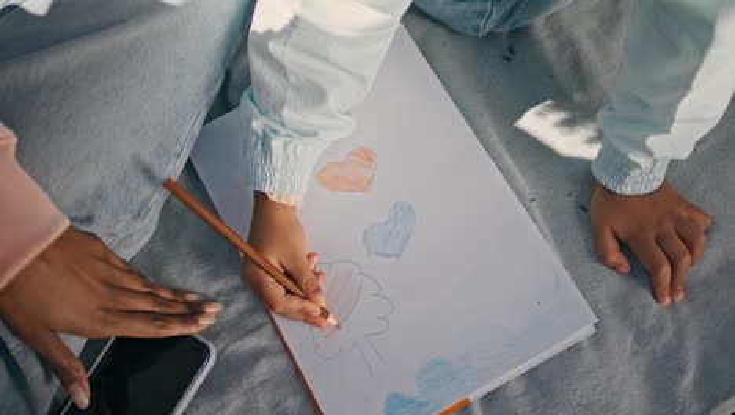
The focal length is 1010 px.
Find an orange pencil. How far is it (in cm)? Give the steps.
Position in the image: (241, 244)
Edges: (165, 181), (336, 324)
Apparent span = √((336 − 165)² + (324 − 181)²) = 223 px
True span ≈ 16.0 cm
Depth = focal length × true span / apparent span = 1010 × 16.0 / 223 = 72.5 cm
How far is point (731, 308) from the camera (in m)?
0.786
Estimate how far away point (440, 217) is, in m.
0.789
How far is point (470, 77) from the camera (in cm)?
85.7
